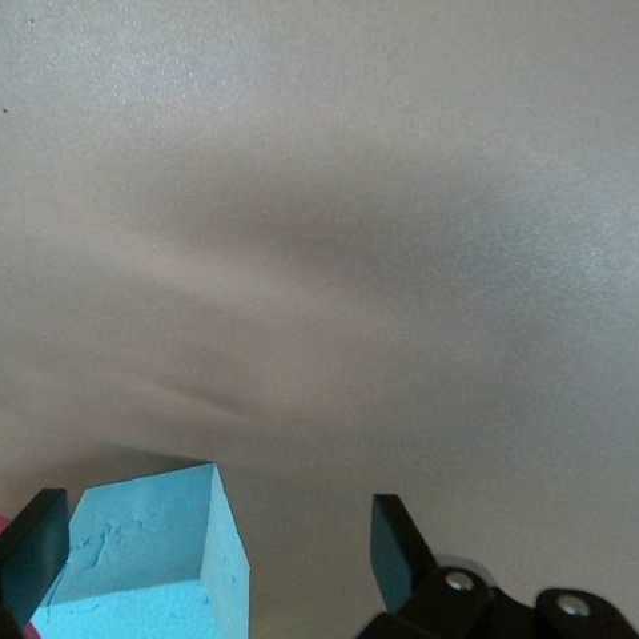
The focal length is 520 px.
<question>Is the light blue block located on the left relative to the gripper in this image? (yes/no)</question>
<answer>Yes</answer>
